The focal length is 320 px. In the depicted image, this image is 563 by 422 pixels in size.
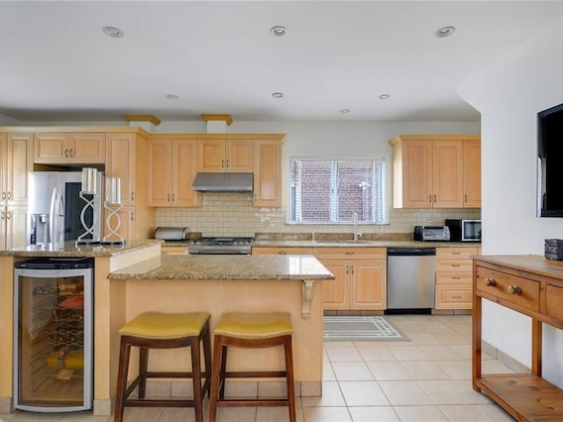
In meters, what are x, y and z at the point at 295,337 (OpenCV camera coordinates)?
(0.10, 0.86, 2.21)

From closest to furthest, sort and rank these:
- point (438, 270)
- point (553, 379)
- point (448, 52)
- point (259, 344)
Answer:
1. point (259, 344)
2. point (553, 379)
3. point (448, 52)
4. point (438, 270)

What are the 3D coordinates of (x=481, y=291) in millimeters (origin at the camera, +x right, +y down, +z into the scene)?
(1348, 546, 2210)

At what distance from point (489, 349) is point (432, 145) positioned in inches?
100.0

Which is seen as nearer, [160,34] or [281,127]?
[160,34]

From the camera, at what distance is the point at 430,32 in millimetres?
2367

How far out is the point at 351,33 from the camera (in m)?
2.37

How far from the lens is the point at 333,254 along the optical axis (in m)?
4.02

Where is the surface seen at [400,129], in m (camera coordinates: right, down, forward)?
(1.73, -1.19, 4.72)

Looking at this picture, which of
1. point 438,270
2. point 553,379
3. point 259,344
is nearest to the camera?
point 259,344

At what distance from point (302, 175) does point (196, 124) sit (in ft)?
5.58

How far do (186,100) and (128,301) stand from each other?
247cm

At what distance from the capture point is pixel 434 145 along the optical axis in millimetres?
4321

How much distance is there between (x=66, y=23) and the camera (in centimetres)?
223

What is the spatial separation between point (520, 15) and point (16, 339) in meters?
3.87

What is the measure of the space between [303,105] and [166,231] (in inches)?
95.6

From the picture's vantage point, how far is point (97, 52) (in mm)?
2637

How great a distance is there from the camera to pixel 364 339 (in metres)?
3.32

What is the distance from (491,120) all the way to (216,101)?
2.83 metres

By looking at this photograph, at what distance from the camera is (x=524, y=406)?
1944mm

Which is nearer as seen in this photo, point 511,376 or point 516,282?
point 516,282

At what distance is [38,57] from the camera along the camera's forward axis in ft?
8.91
